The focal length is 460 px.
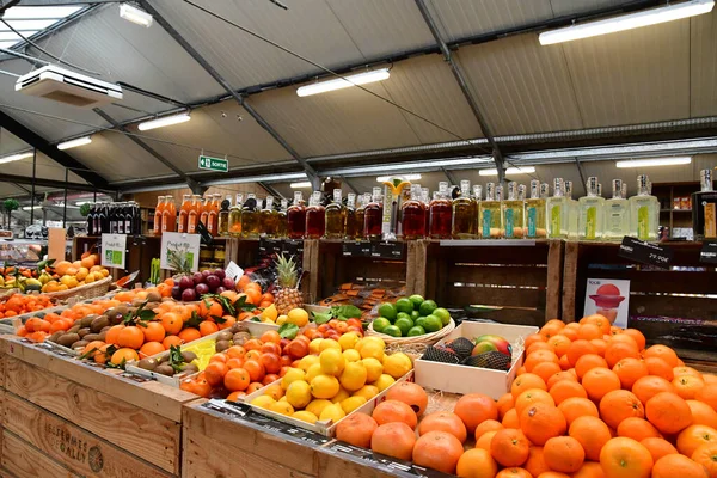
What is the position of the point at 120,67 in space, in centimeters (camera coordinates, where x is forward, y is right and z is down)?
(1066, -553, -398)

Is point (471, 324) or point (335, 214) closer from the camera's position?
point (471, 324)

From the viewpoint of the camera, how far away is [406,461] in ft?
3.62

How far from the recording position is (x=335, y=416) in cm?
133

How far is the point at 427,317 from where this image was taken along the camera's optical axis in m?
1.96

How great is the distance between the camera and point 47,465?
2070 millimetres

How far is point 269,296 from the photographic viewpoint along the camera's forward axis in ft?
8.67

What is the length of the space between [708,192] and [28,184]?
17.3m

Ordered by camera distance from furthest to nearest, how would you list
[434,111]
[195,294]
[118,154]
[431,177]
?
[118,154], [431,177], [434,111], [195,294]

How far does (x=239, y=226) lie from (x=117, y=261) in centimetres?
140

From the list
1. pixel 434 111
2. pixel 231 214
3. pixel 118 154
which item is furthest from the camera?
pixel 118 154

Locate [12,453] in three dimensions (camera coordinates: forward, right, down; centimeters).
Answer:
(229, -173, 107)

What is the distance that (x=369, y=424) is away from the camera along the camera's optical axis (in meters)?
1.23

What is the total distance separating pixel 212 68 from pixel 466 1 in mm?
5426

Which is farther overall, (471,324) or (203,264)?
(203,264)

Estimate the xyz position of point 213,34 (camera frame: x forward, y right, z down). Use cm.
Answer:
(891, -282, -398)

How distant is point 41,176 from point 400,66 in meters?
12.7

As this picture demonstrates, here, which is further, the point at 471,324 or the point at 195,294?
the point at 195,294

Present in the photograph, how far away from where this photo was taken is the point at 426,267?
225cm

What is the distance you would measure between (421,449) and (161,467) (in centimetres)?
98

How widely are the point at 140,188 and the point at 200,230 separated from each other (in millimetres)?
14821

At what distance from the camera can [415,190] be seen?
244 cm

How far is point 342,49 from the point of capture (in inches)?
324
